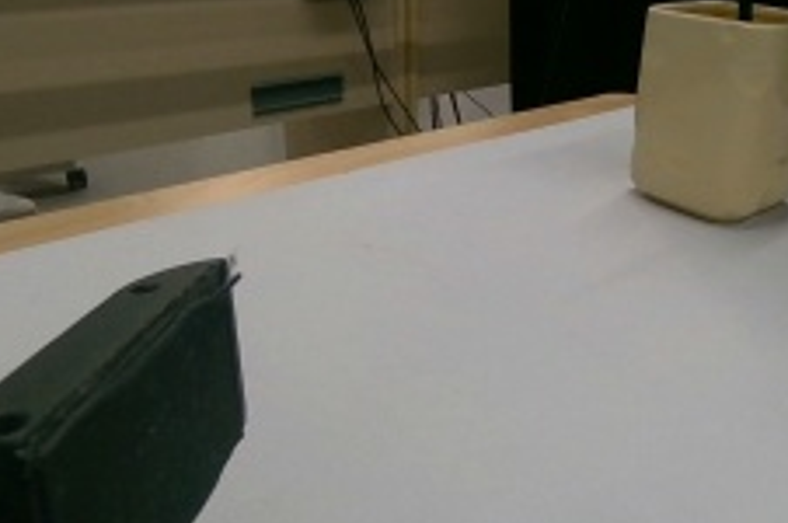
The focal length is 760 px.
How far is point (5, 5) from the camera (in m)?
1.175
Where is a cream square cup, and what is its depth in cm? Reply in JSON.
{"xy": [730, 71], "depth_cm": 38.5}
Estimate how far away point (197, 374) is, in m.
0.082
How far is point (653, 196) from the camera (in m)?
0.446
